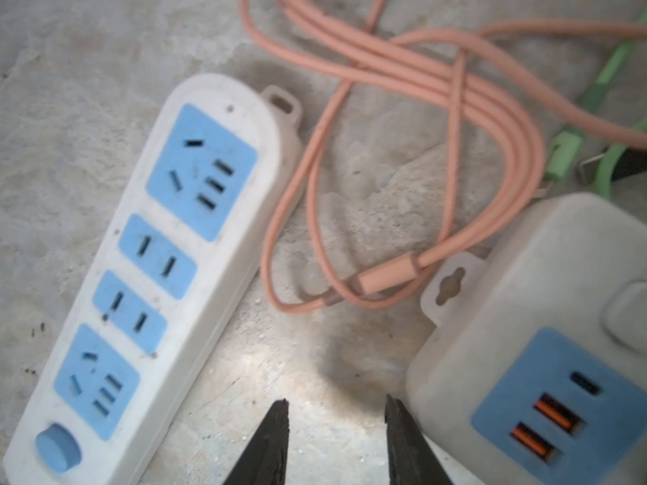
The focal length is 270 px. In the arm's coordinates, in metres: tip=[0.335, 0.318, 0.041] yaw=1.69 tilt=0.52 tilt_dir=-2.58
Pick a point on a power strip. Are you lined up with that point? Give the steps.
Power strip: at (152, 269)
Going straight down, the gripper lands at: (346, 386)
Offset right in the picture ≈ -0.067 m
Offset up in the picture ≈ 0.048 m
Picture right, in the arm's axes = (cos(yaw), sin(yaw)) = (cos(1.69), sin(1.69)) = (-0.119, 0.993)
Picture up, in the arm's axes = (-sin(yaw), cos(yaw)) = (-0.993, -0.119)
Move = offset right × picture right + offset up × picture up = -0.067 × (-0.119, 0.993) + 0.048 × (-0.993, -0.119) = (-0.040, -0.072) m
New position = tip + move = (0.335, 0.318) + (-0.040, -0.072) = (0.295, 0.246) m
Distance to move = √((-0.040)² + (-0.072)²) = 0.082 m
Lined up (within 0.02 m)? 0.082 ≥ 0.02, so no
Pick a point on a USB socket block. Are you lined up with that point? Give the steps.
USB socket block: at (571, 336)
Going straight down, the gripper lands at: (346, 386)
Offset right in the picture ≈ 0.065 m
Offset up in the picture ≈ 0.032 m
Picture right, in the arm's axes = (cos(yaw), sin(yaw)) = (cos(1.69), sin(1.69)) = (-0.119, 0.993)
Picture up, in the arm's axes = (-sin(yaw), cos(yaw)) = (-0.993, -0.119)
Move = offset right × picture right + offset up × picture up = 0.065 × (-0.119, 0.993) + 0.032 × (-0.993, -0.119) = (-0.040, 0.061) m
New position = tip + move = (0.335, 0.318) + (-0.040, 0.061) = (0.295, 0.379) m
Distance to move = √((-0.040)² + 0.061²) = 0.073 m
Lined up (within 0.02 m)? 0.073 ≥ 0.02, so no
